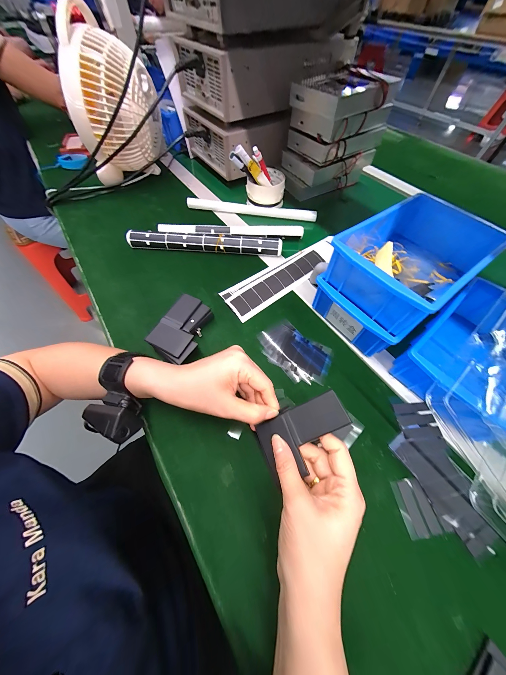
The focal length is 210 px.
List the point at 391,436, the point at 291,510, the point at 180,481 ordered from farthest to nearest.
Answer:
the point at 391,436, the point at 180,481, the point at 291,510

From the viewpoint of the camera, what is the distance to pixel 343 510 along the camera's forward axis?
0.165 metres

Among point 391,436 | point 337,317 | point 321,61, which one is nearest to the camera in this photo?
point 391,436

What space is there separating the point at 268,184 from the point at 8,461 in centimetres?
57.7

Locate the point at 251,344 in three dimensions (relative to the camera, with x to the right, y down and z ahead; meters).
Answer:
(-0.002, 0.011, 0.332)

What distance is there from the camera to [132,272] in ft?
1.333

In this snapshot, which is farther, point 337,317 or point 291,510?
point 337,317

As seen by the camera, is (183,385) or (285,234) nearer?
(183,385)

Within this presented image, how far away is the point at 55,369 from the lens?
0.264 m

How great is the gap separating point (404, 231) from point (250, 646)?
1.760 ft

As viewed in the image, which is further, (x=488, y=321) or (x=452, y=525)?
(x=488, y=321)

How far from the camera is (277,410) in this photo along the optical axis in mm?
228

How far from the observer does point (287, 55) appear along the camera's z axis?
1.390 feet

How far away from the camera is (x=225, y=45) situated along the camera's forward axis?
391 mm

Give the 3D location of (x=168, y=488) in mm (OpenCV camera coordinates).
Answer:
(-94, 168, 239)

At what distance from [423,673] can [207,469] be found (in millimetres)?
243

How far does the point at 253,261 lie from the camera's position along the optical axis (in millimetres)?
418

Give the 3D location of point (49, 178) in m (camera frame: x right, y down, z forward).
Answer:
(-0.560, -0.439, 0.590)

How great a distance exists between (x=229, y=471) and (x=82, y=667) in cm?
14.6

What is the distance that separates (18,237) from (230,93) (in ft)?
3.280

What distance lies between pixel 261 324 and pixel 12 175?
984 mm

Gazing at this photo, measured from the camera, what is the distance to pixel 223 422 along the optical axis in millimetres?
262

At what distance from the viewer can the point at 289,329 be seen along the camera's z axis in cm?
34.1
